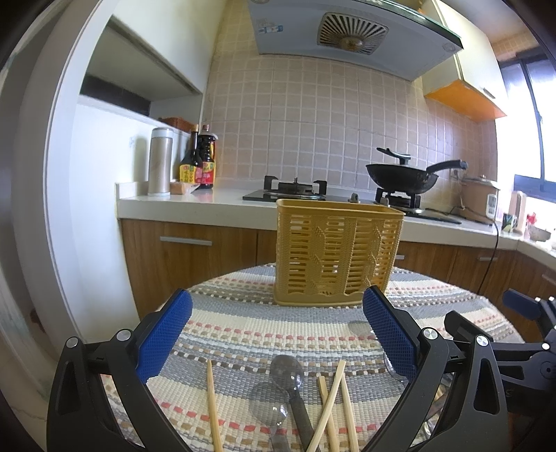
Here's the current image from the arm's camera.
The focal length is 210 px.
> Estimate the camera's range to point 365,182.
around 39.4 inches
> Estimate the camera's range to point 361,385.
around 6.2 inches
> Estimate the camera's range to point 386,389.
around 5.8 inches
